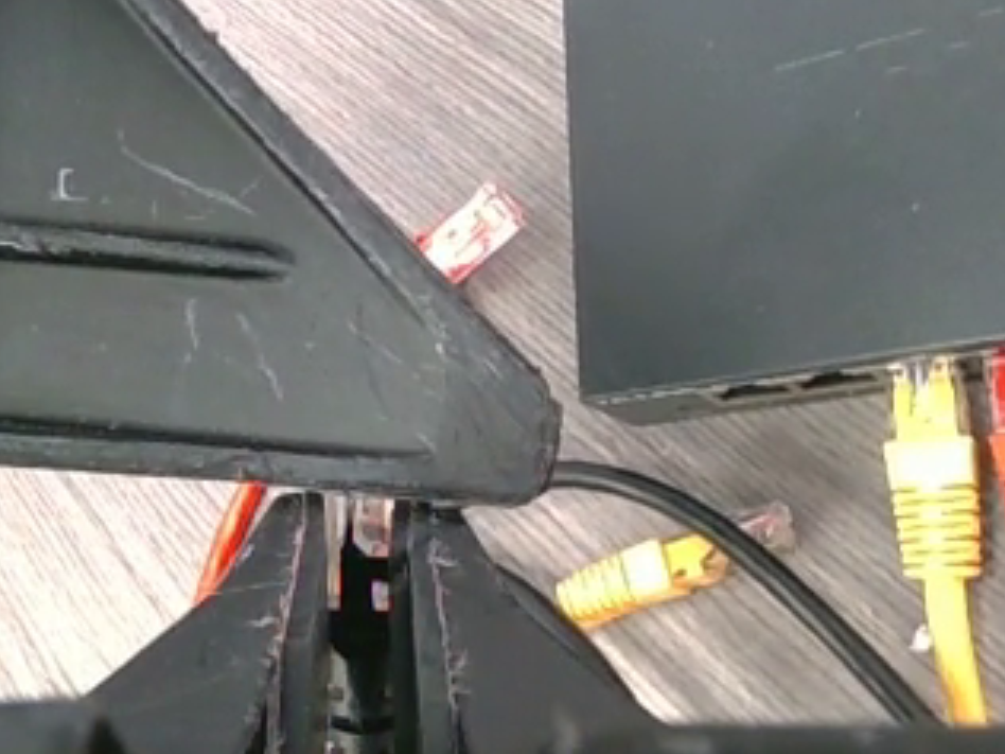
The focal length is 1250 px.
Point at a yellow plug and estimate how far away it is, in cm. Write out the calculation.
Location: (644, 574)
Endpoints: (561, 606), (714, 550)
Size in pixels = √((714 − 561)² + (606 − 550)²) = 163 px
Actual size ≈ 3.0 cm
Depth = focal length × actual size / size in pixels = 1250 × 3.0 / 163 = 23.0 cm
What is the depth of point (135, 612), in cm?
30.6
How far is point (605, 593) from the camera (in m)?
0.225
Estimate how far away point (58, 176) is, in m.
0.135
